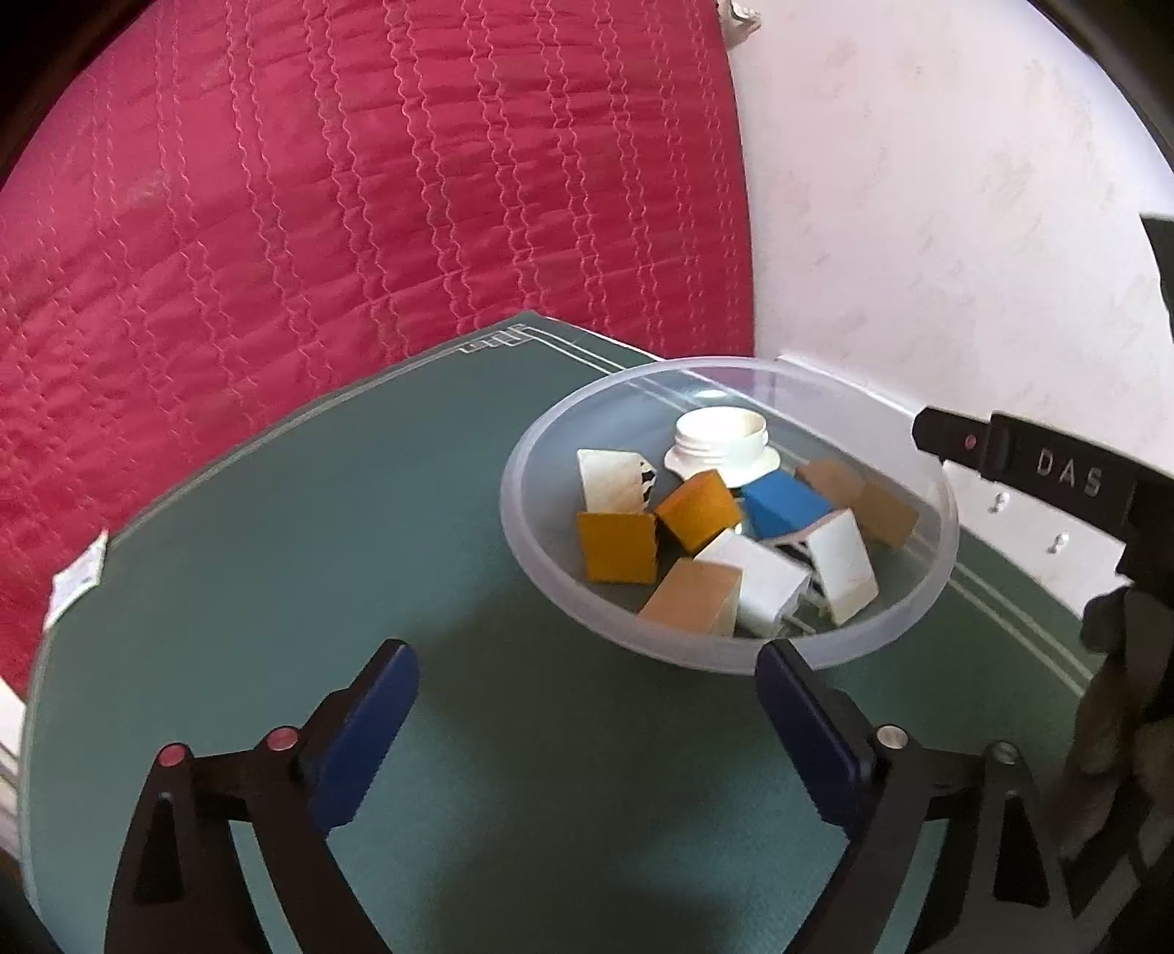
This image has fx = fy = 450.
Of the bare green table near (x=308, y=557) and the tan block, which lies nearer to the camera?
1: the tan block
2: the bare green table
1
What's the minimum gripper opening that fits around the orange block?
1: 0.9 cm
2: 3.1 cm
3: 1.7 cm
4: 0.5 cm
2
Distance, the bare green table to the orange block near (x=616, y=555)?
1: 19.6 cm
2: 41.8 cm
1
